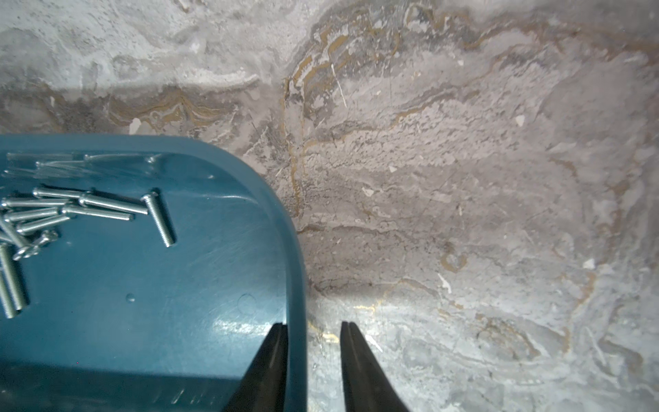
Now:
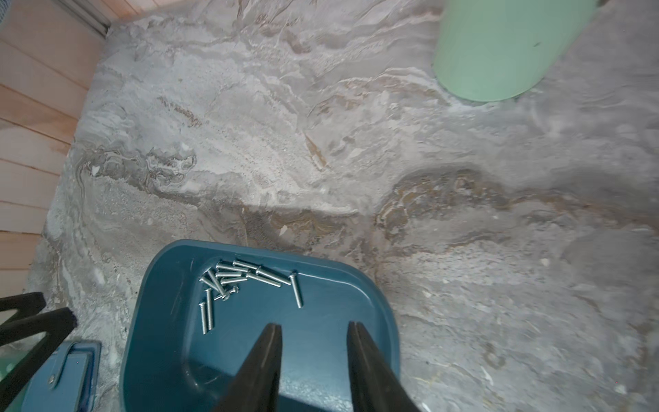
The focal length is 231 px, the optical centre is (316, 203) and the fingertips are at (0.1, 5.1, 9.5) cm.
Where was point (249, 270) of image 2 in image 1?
[68, 201]
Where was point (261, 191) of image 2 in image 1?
[81, 61]
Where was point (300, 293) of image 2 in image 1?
[168, 224]
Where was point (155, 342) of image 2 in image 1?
out of view
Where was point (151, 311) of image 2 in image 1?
out of view
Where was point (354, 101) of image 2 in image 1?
out of view
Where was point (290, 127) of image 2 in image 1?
out of view
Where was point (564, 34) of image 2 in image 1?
out of view
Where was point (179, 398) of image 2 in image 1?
out of view
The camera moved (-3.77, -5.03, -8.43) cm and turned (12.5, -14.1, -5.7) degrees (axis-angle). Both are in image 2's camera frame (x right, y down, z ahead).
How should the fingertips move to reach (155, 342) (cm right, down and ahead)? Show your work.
Match in image 1: out of view, so can't triangulate
Depth by eye ≈ 24.1 cm
Right of the camera ≈ -16.8 cm
Down from the camera ≈ 13.6 cm
From the fingertips = (right, down, depth) − fingertips = (-16.8, 13.6, 24.1) − (0.1, 5.1, 9.5) = (-16.9, 8.5, 14.6) cm
Is that point where the fingertips would close? no
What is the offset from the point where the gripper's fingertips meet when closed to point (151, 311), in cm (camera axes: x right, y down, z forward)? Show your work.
Match in image 1: out of view, so can't triangulate
Depth by eye ≈ 23.7 cm
Right of the camera ≈ -16.9 cm
Down from the camera ≈ 10.4 cm
From the fingertips = (right, down, depth) − fingertips = (-16.9, 10.4, 23.7) − (0.1, 5.1, 9.5) = (-17.0, 5.3, 14.2) cm
Is that point where the fingertips would close? no
